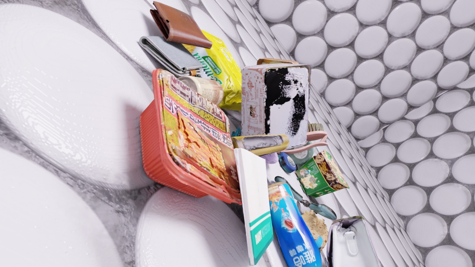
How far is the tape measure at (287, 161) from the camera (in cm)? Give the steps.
Opposite edges: (280, 152), (292, 172)
Real size ≈ 6.3 cm
Size in the image = sqrt((292 - 280)^2 + (172 - 152)^2) = 23 px
Focal length ≈ 340 px
Distance from the camera = focal length * real size / size in the image = 340 * 6.3 / 23 = 93.1 cm
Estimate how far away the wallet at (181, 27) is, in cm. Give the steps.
Opposite edges: (153, 20), (211, 42)
Real size ≈ 12.9 cm
Size in the image = sqrt((211 - 153)^2 + (42 - 20)^2) = 62 px
Distance from the camera = focal length * real size / size in the image = 340 * 12.9 / 62 = 70.7 cm
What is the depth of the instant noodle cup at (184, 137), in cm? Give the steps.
Opposite edges: (153, 70), (240, 204)
Real size ≈ 22.6 cm
Size in the image = sqrt((240 - 153)^2 + (204 - 70)^2) = 160 px
Distance from the camera = focal length * real size / size in the image = 340 * 22.6 / 160 = 48.0 cm
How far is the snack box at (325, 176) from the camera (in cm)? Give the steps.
Opposite edges: (319, 152), (339, 190)
Real size ≈ 12.5 cm
Size in the image = sqrt((339 - 319)^2 + (190 - 152)^2) = 43 px
Distance from the camera = focal length * real size / size in the image = 340 * 12.5 / 43 = 98.8 cm
